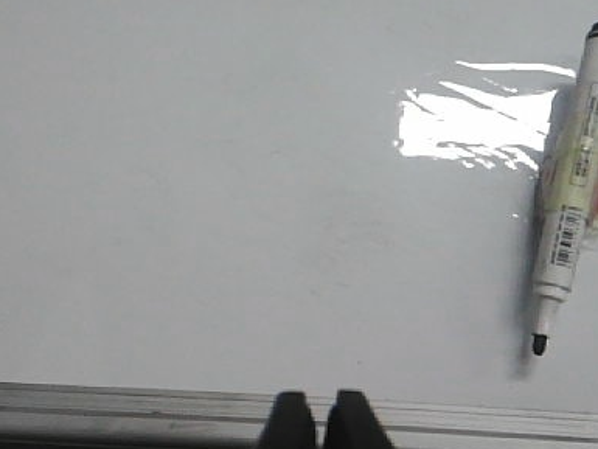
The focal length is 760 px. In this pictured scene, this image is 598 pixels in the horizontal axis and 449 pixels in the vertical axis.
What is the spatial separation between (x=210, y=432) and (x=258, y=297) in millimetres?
55

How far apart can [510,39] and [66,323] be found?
225 millimetres

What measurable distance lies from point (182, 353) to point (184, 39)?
14.2cm

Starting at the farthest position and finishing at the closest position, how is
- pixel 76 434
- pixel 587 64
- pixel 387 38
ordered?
pixel 387 38 > pixel 587 64 > pixel 76 434

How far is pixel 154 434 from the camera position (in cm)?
28.6

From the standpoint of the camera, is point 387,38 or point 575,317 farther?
point 387,38

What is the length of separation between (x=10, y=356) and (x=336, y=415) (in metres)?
0.231

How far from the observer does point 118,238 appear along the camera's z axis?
0.317m

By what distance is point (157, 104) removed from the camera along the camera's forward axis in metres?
0.338

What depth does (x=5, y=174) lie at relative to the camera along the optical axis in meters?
0.329

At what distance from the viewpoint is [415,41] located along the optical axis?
0.343 metres

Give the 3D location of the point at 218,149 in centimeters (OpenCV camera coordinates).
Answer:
(-3.5, -3.2, 32.9)

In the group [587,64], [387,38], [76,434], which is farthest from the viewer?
[387,38]

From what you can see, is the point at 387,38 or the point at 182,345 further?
the point at 387,38

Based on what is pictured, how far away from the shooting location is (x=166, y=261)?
31.3 centimetres

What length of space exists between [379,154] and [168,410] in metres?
0.135

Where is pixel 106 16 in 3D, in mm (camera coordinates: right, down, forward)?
(-88, -95, 354)

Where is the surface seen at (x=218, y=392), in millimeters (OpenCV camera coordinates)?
(-31, 64, 294)

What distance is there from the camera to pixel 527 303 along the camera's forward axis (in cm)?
30.1

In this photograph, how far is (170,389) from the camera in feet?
0.970

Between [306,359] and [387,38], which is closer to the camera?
[306,359]

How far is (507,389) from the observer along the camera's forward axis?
0.292 meters

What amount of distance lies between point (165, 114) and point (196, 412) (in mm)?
129
